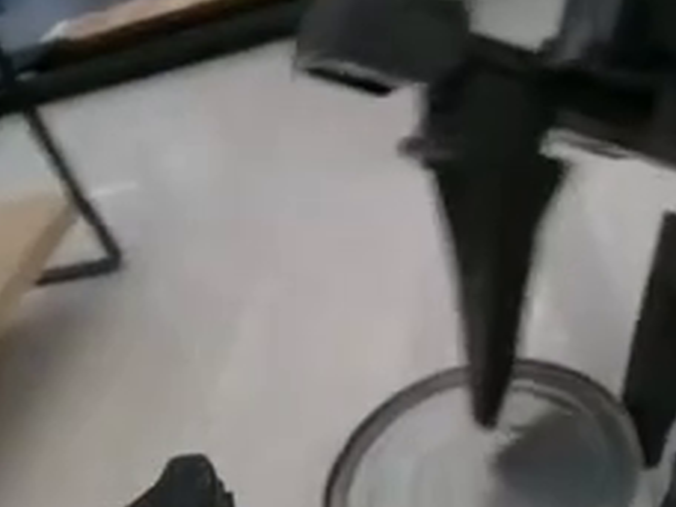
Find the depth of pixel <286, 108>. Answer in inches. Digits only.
25.6
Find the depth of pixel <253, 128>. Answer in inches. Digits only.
24.9
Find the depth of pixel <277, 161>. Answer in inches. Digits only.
22.9
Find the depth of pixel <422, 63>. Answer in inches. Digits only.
9.5
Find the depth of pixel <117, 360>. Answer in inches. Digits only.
17.8
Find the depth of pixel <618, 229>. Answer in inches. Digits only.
16.4
